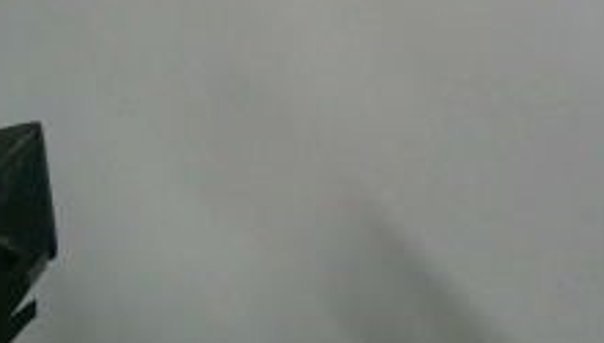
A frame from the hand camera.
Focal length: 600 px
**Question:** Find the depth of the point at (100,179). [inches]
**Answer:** Maybe 6.9 in.

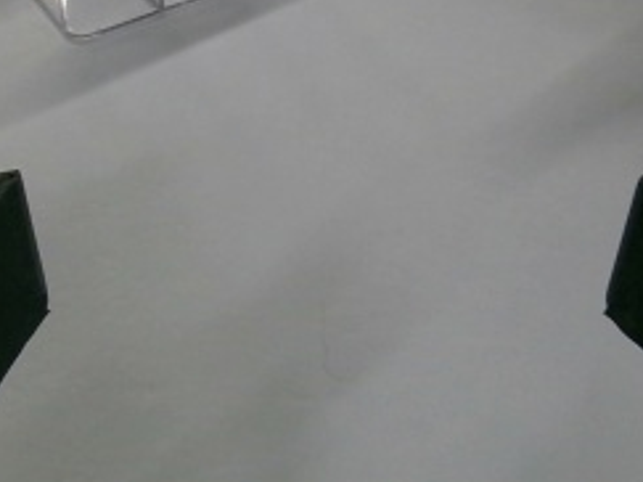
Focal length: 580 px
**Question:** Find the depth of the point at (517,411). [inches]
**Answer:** Maybe 7.4 in.

